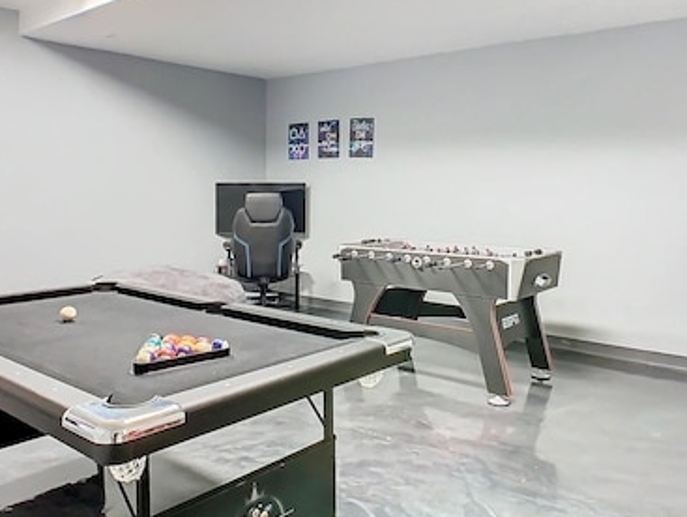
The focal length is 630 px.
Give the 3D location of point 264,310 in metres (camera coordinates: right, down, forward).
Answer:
(-0.32, 0.21, 2.69)

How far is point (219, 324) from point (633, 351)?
136 inches

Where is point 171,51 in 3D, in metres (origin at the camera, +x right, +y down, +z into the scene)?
(-1.58, -1.92, 5.77)

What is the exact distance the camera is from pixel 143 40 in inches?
209

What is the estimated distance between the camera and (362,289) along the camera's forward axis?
461cm

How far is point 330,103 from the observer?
6.58m

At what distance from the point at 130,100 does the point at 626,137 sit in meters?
4.41

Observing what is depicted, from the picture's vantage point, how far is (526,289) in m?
3.97

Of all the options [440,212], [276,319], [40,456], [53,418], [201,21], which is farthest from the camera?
[440,212]

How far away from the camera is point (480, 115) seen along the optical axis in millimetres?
5419

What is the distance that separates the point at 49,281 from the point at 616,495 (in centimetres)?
465

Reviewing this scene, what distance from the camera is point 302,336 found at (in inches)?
91.4

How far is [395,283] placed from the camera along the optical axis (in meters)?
4.36

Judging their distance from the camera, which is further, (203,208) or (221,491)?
(203,208)

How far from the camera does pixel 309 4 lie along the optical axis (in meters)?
4.19

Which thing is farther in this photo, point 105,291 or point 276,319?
point 105,291

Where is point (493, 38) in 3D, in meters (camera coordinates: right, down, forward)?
(1.24, -1.82, 5.03)

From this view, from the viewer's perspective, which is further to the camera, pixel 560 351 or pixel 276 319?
pixel 560 351

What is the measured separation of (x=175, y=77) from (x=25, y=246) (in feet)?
7.22

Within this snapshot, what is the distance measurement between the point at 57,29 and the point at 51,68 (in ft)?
1.74

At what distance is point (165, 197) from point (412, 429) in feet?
12.7

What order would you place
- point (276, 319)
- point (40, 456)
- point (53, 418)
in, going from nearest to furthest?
point (53, 418), point (276, 319), point (40, 456)

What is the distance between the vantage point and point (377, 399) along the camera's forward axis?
396 cm
